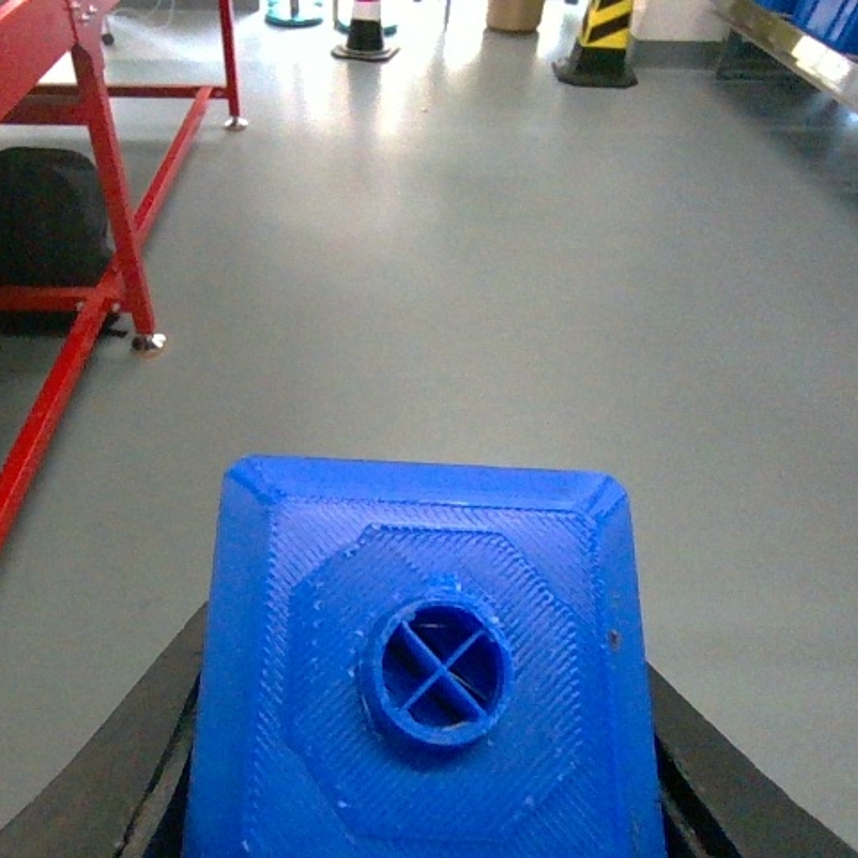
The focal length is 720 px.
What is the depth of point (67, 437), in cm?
151.7
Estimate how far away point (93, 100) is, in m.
1.304
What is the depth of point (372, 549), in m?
0.068
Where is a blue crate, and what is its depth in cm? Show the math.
Pixel: (426, 669)
Edge pixels: (204, 657), (642, 657)
Span in the image = 642 - 204 = 438 px
True span ~ 4.2 cm
Distance = focal length * true span / span in the image = 720 * 4.2 / 438 = 6.9 cm
